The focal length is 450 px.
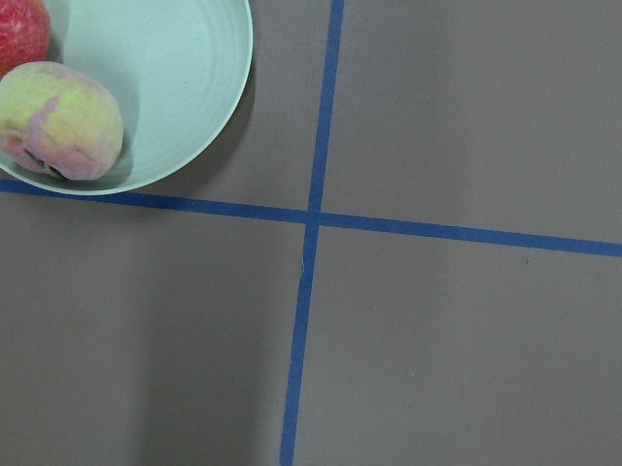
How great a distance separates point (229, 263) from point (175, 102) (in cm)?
13.4

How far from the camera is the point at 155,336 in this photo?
1.143 ft

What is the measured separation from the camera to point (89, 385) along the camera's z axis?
346mm

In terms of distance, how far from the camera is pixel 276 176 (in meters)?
0.357

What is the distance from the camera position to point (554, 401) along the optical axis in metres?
0.349

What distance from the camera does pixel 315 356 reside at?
1.146 feet

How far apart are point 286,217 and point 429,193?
4.54 inches

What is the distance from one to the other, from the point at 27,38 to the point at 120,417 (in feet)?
0.937

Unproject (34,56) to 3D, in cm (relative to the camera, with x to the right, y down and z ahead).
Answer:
(-19.9, -12.6, 32.1)

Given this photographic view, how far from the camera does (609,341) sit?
1.157 feet

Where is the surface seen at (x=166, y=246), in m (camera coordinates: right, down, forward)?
(-0.114, 0.012, 0.353)

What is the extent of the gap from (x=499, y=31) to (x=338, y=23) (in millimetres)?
131

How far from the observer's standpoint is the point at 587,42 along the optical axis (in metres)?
0.366

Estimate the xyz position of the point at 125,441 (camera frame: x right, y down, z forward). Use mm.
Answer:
(-142, 161, 344)

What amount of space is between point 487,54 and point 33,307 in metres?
0.413

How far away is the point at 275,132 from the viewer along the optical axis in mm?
359

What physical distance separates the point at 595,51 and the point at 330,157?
0.235m

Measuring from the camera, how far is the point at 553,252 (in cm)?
35.6
